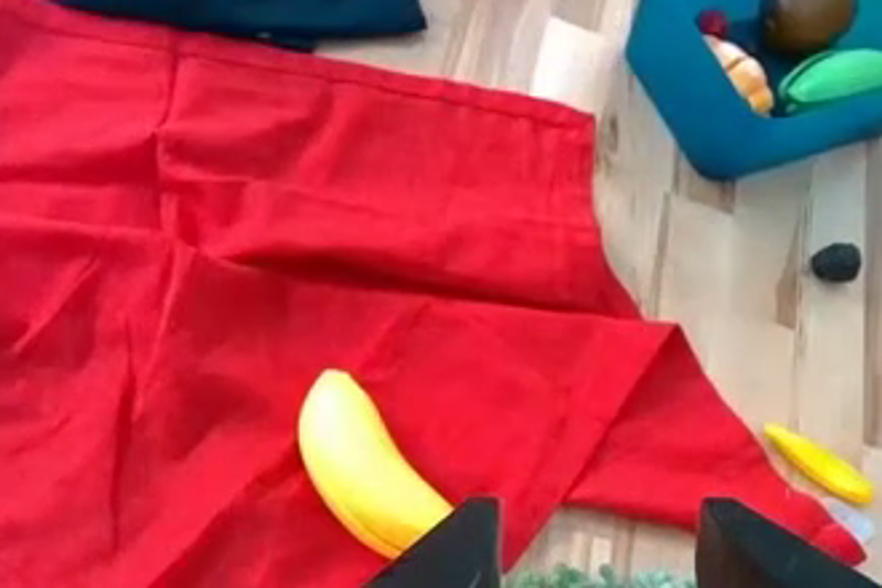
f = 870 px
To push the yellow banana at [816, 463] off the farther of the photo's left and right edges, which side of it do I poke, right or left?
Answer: Right
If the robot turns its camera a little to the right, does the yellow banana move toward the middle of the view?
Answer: Yes
